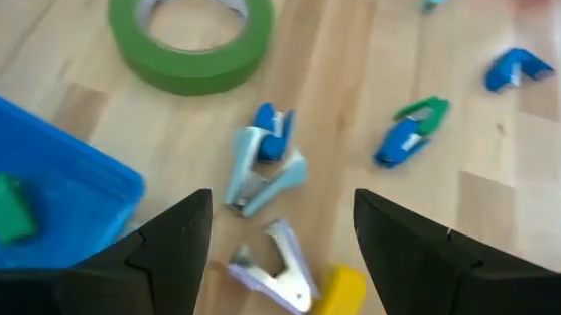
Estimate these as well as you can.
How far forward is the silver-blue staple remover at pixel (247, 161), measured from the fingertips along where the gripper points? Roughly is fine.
I'd say 9 centimetres.
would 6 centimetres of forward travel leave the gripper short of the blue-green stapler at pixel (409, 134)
Yes
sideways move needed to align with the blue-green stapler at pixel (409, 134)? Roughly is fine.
That's 10 centimetres right.
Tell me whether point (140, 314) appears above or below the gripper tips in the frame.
In the frame, point (140, 314) is below the gripper tips.
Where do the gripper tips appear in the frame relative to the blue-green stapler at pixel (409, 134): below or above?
The gripper tips appear below the blue-green stapler at pixel (409, 134) in the frame.
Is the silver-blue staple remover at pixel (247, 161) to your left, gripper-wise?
Yes
